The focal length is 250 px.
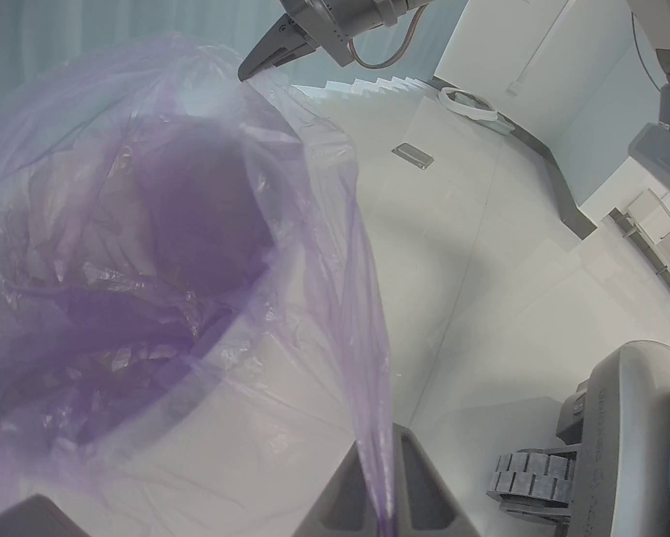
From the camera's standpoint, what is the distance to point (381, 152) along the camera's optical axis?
70.6 cm

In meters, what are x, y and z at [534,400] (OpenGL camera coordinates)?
(0.357, -0.236, -0.327)

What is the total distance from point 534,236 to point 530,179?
546 mm

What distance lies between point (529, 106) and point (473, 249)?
1.730 meters

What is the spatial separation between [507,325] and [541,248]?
392 mm

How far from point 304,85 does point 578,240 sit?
124.3cm

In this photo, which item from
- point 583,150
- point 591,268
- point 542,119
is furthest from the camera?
point 542,119

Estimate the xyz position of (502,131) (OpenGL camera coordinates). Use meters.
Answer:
(1.061, 0.951, -1.345)

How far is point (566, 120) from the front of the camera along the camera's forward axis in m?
1.191

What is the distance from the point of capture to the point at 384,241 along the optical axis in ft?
1.641

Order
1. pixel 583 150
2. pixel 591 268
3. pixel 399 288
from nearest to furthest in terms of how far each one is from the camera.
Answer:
pixel 399 288 → pixel 591 268 → pixel 583 150

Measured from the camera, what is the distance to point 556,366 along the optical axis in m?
0.373

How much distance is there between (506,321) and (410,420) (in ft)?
0.966

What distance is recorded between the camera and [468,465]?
0.263 metres

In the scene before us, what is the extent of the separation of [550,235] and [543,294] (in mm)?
343

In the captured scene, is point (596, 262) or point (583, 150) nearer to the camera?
point (596, 262)

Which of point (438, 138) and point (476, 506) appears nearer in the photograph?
point (476, 506)

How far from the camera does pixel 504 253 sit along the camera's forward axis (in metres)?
0.554

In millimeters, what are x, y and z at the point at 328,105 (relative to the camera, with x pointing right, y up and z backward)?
(-41, 586, -845)

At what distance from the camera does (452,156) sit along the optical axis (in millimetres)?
831

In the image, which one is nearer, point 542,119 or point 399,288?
point 399,288

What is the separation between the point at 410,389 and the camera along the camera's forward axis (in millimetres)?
336

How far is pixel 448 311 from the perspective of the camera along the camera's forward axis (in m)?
0.424
